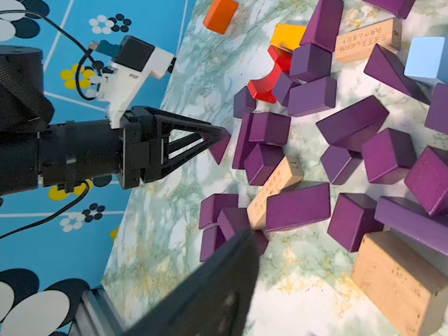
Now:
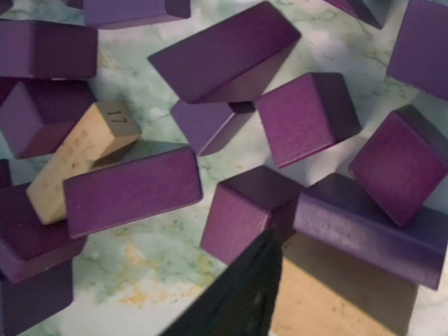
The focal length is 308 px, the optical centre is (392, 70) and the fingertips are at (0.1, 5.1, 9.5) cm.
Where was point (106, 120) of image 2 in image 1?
[289, 166]
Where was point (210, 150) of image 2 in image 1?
[338, 182]
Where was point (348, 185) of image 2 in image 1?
[409, 201]
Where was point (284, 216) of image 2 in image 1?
[370, 212]
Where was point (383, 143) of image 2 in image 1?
[421, 164]
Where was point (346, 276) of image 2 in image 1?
[400, 251]
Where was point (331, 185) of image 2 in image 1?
[399, 198]
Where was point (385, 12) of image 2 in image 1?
[430, 94]
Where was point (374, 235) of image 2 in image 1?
[415, 221]
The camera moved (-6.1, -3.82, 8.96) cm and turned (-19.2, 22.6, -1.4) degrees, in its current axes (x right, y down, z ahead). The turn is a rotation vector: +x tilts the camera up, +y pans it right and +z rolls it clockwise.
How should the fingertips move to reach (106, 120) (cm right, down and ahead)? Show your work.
In image 1: (289, 166)
Lens distortion: small, but non-square pixels can throw off triangulation
Depth ≈ 16.9 cm
Right of the camera ≈ -15.8 cm
Down from the camera ≈ 2.6 cm
From the fingertips = (right, down, depth) − fingertips = (-15.8, 2.6, 16.9) − (0.1, 5.1, 9.5) = (-15.9, -2.5, 7.4) cm
Would the fingertips close on that exact spot? no
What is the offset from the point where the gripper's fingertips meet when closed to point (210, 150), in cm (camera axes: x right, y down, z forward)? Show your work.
In image 1: (338, 182)
Lens distortion: small, but non-square pixels can throw off triangulation
Depth ≈ 15.8 cm
Right of the camera ≈ -9.4 cm
Down from the camera ≈ 3.9 cm
From the fingertips = (right, down, depth) − fingertips = (-9.4, 3.9, 15.8) − (0.1, 5.1, 9.5) = (-9.5, -1.2, 6.3) cm
Would the fingertips close on that exact spot? no
